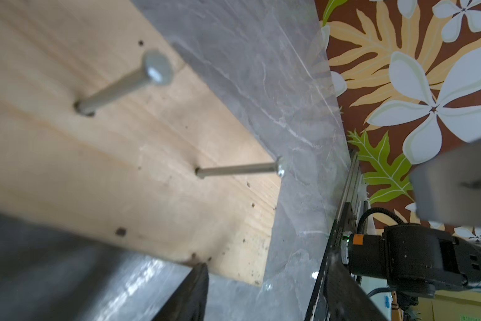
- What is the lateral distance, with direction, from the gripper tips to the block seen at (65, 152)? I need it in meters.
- 0.075 m to the left
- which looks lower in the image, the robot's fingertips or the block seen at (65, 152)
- the robot's fingertips
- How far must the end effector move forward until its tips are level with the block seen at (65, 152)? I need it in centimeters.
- 0.8 cm
